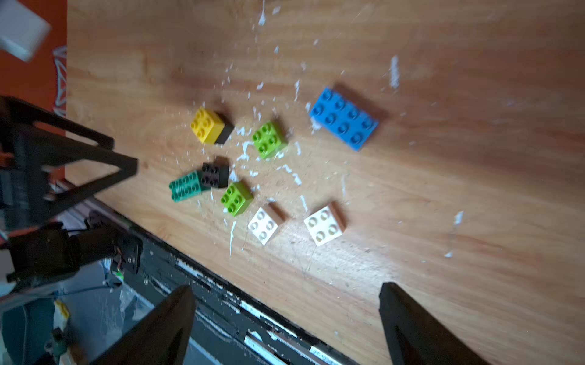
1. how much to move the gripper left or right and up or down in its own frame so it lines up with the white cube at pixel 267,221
Left 0.026m / down 0.070m.
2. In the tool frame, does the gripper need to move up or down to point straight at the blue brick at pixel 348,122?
Up.
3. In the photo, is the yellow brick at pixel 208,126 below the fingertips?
No.
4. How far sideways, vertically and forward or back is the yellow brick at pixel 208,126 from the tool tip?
Left 0.100m / up 0.027m / forward 0.195m.
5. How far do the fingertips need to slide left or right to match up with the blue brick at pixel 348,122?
Right 0.059m.
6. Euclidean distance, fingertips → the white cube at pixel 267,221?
0.160m.
